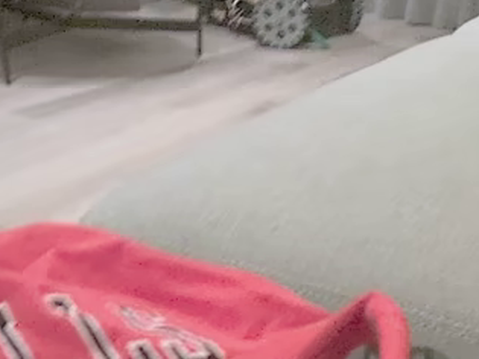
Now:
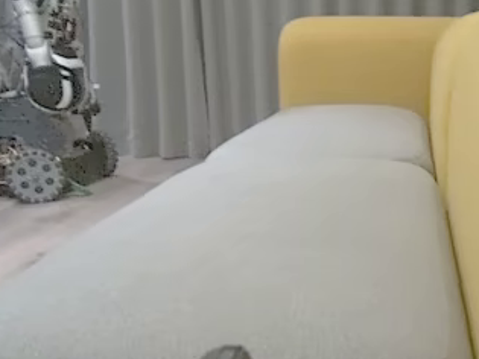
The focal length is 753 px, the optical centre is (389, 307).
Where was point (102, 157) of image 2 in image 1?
[347, 11]
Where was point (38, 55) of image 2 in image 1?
out of view
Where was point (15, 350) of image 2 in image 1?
[208, 224]
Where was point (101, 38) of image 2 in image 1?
out of view
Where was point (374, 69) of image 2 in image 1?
out of view
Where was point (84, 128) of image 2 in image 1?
out of view
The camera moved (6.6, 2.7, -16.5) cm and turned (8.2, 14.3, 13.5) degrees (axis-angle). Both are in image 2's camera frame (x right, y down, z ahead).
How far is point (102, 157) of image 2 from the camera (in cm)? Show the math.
Match in image 1: (347, 11)
Lens distortion: small
Corrected for the turn = (347, 11) rotated by (-8.2, -14.3, -13.5) degrees = (102, 156)
Shift in y = 156 - 157 = -1 px, too small to triangulate
Estimated depth ≈ 318.5 cm
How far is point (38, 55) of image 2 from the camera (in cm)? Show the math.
Match in image 1: out of view, so can't triangulate
Estimated depth ≈ 277.8 cm
